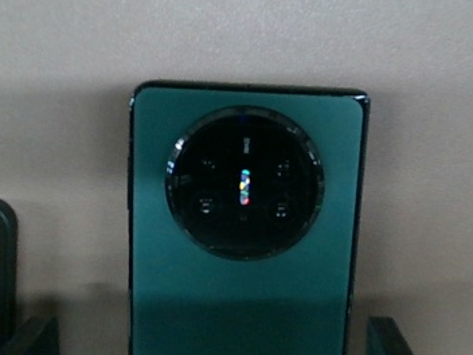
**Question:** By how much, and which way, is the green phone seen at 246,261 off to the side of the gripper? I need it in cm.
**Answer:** 1.0 cm right to line up with the green phone seen at 246,261.

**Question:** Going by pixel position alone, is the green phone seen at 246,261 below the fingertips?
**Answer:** No.

